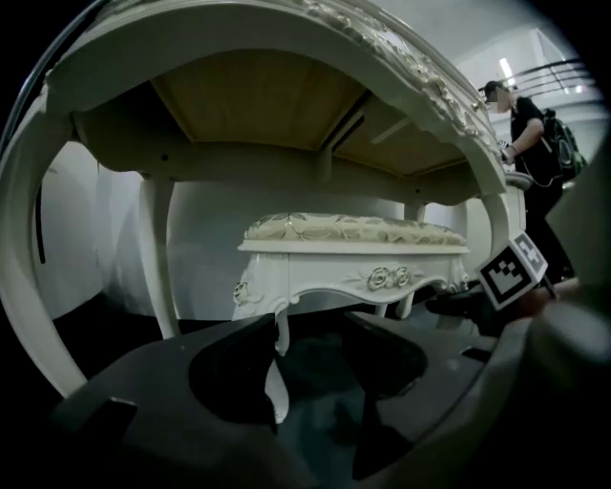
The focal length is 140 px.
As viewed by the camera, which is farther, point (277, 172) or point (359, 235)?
point (277, 172)

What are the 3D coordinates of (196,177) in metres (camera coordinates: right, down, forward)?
(-0.273, -0.164, 0.285)

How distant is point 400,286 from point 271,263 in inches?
6.37

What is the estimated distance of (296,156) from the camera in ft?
1.119

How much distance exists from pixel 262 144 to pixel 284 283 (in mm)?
336

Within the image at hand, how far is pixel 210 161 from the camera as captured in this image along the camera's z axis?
28.5 centimetres

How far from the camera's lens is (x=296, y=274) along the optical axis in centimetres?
14.9

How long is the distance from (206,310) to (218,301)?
0.057 metres

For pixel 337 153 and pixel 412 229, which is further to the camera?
pixel 337 153

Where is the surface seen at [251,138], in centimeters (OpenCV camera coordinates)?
(-12.5, -23.7, 26.9)

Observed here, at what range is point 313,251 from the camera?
145 mm

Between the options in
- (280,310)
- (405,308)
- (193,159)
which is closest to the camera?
(280,310)

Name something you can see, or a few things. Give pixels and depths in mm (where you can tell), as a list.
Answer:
- person (535, 144)
- stool (354, 250): 149 mm
- thin leg (277, 381)

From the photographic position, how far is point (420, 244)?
16.0cm

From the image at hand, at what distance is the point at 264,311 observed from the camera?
0.464ft

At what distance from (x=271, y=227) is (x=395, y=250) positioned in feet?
0.469

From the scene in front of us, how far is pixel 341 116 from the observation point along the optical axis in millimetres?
204

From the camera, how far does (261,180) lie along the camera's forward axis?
0.337 meters
